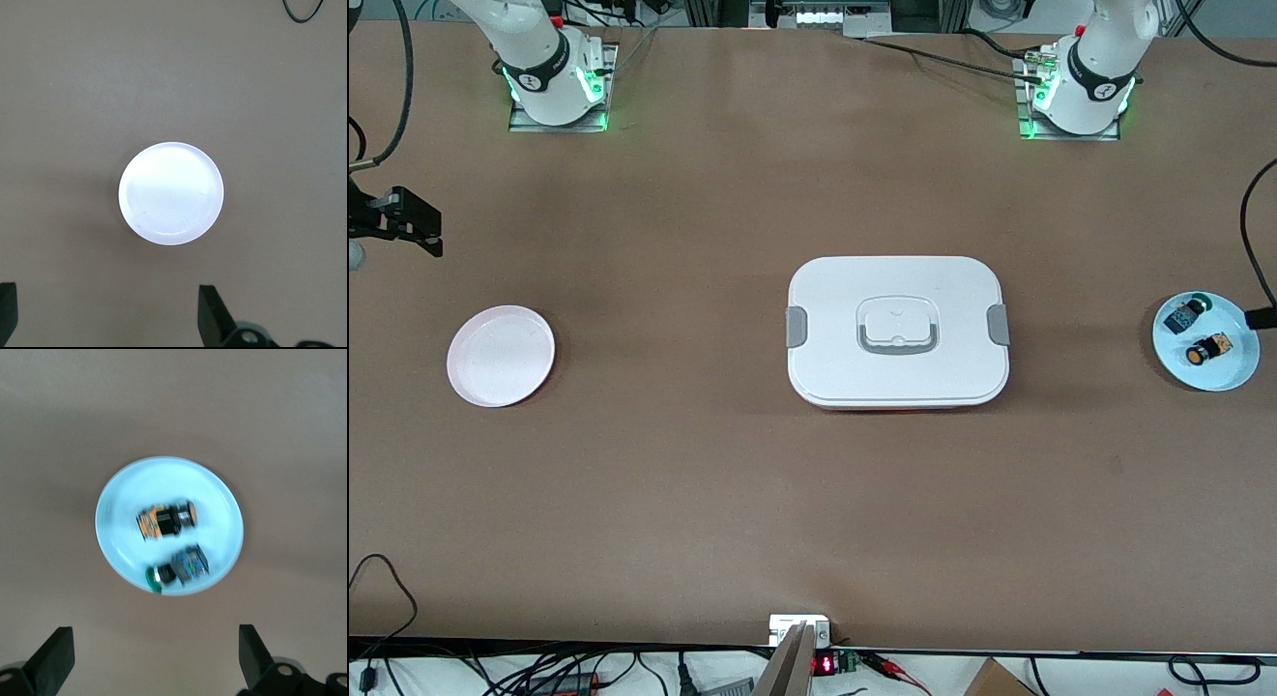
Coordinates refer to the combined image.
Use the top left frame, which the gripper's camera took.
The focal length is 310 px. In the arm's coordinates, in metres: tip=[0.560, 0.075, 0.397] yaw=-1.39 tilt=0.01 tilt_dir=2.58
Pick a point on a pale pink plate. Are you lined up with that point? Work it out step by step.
Pale pink plate: pixel (171, 192)
Where the gripper would land: (124, 185)
Gap right in the image ≈ 0.083 m
Gap up in the image ≈ -0.014 m
Image right, in the arm's axes = (cos(yaw), sin(yaw)) = (cos(-1.39), sin(-1.39)) = (0.180, -0.984)
Image up, in the arm's axes = (-sin(yaw), cos(yaw)) = (0.984, 0.180)
Move = gap right * image right + gap up * image up = 0.083 * (0.180, -0.984) + (-0.014) * (0.984, 0.180) = (0.001, -0.084) m
New position = tip + move = (0.560, 0.075) + (0.001, -0.084) = (0.561, -0.009) m
Length of the move = sqrt(0.001^2 + (-0.084)^2) = 0.084 m
Lined up (within 0.02 m)? 0.084 >= 0.02, so no
